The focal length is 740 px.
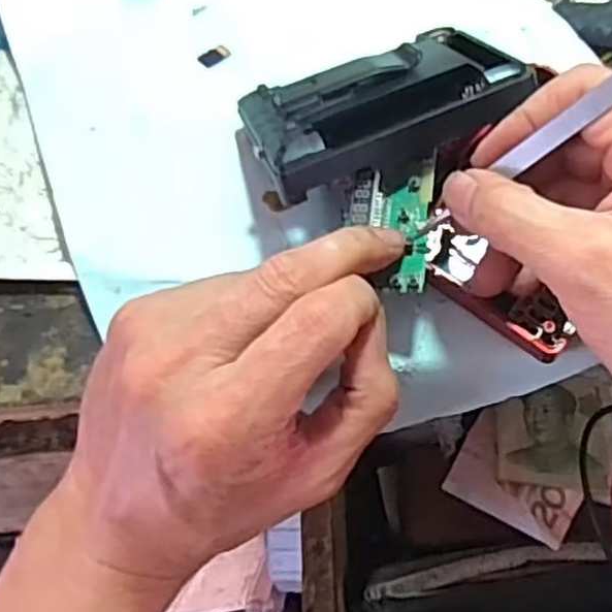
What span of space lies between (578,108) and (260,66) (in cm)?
19.7

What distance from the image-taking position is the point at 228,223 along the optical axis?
331 millimetres

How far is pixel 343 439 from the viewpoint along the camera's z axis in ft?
0.864

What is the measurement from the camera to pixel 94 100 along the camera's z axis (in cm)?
37.3

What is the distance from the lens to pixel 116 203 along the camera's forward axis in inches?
13.56

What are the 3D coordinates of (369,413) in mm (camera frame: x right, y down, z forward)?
(24, 35, 263)

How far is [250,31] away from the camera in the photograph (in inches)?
15.26

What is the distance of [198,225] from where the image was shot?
1.092 ft

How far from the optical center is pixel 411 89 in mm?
297

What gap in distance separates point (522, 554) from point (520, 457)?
0.155ft

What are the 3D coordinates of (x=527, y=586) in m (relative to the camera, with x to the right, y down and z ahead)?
(0.121, 0.146, 0.409)

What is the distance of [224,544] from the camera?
0.275 meters

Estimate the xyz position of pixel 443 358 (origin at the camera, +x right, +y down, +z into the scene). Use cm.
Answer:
(5.5, 2.0, 29.4)

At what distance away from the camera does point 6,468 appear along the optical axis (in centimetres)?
39.1
